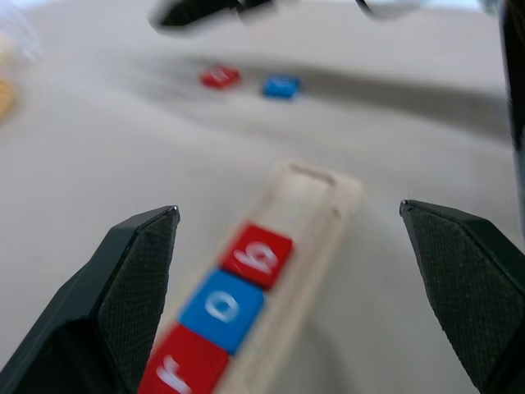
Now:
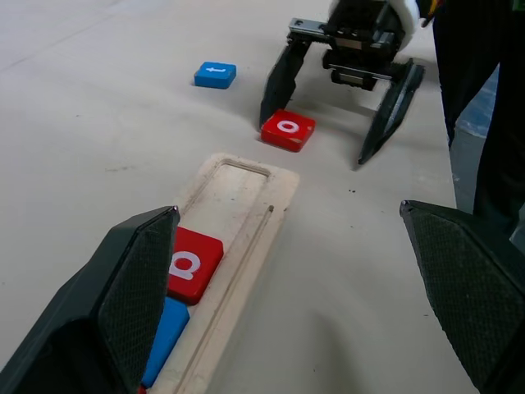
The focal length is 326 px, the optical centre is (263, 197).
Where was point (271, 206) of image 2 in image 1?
[335, 209]
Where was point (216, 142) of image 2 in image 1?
[283, 149]
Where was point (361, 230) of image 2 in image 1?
hidden
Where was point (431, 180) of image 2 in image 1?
[496, 189]
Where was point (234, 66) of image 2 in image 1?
[296, 79]
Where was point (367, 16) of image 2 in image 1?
moved
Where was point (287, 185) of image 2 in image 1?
[350, 191]
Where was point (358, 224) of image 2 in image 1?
hidden
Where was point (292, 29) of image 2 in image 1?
moved
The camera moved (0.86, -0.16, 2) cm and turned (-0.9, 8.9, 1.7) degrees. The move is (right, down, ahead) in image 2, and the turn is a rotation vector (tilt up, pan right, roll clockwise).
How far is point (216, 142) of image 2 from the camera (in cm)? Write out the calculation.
Same point in image 1: (283, 149)
Lens distortion: small
Corrected for the turn = (283, 149) rotated by (0.9, -8.9, -1.7) degrees = (231, 144)
Shift in x = 231 − 216 = 15 px
Pixels from centre = 231 − 263 = -32 px
Depth = (focal length × move right − pixels from centre × move ahead) ÷ shift = (326 × 0.86 − (-32) × 2) ÷ 15 = (280.36 − (-64)) ÷ 15 = 344.36 ÷ 15 = 23.0 cm
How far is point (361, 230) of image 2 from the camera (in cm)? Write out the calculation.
Same point in image 1: hidden, so can't triangulate
Depth by eye ≈ 17.4 cm
